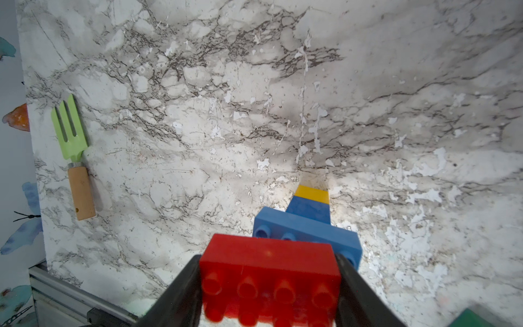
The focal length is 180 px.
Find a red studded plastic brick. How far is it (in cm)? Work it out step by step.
Location: (269, 281)
Endpoints: (201, 277), (338, 289)
Size in the image = √((338 − 201)² + (289 − 277)²) = 138 px
True size ≈ 5.3 cm
Depth = focal length × true size ÷ size in the image = 180 × 5.3 ÷ 138 = 6.9 cm
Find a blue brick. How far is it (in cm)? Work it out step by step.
Location: (278, 225)
Endpoints: (254, 218), (362, 252)
Size in the image = √((362 − 254)² + (252 − 218)²) = 113 px
True size ≈ 5.9 cm
Depth = focal length × true size ÷ size in the image = 180 × 5.9 ÷ 113 = 9.4 cm
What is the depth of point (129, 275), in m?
0.313
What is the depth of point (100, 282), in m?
0.342
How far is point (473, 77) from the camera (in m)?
0.149
